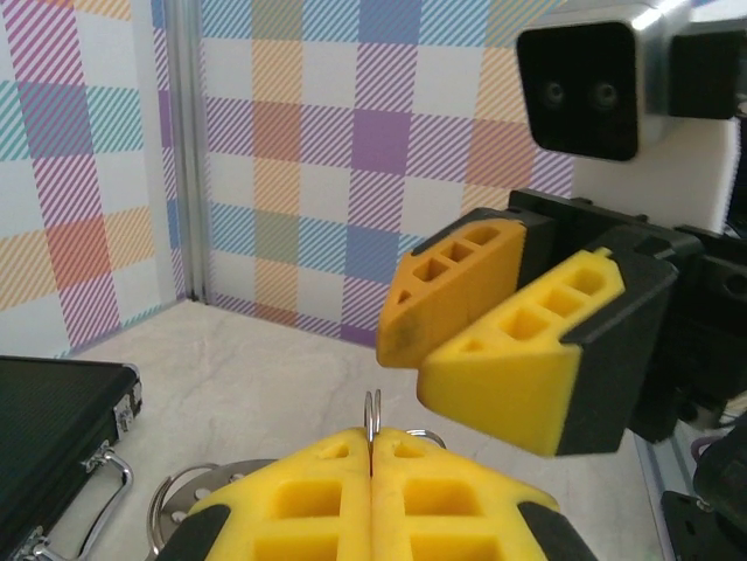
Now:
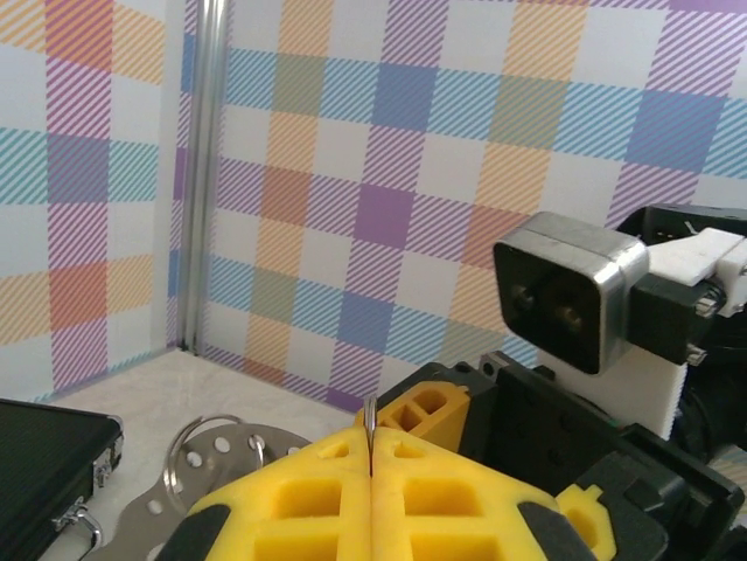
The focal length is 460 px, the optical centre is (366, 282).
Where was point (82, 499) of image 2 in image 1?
[107, 443]
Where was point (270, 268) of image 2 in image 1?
[270, 209]
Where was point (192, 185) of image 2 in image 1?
[179, 130]
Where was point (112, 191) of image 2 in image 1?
[97, 141]
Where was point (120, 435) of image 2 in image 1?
[138, 381]
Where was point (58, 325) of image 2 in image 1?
[64, 283]
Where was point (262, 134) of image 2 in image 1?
[245, 67]
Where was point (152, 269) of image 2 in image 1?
[151, 221]
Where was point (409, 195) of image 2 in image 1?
[405, 117]
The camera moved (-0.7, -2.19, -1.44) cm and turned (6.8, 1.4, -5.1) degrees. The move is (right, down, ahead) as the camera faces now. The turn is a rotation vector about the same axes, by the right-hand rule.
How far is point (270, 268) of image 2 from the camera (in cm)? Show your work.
In image 1: (270, 209)
Lens distortion: small
With the camera's turn undone = (270, 209) rotated by (-6.8, -1.4, 5.1) degrees = (264, 255)
Parallax in y = 255 - 268 = -13 px
Pixels from centre = 255 - 282 = -27 px
Depth = (focal length * move down - pixels from centre * move ahead) / parallax = (460 * (-2.19) - (-27) * (-1.44)) / (-13) = (-1007.4 - 38.88) / (-13) = -1046.28 / (-13) = 80.5 cm
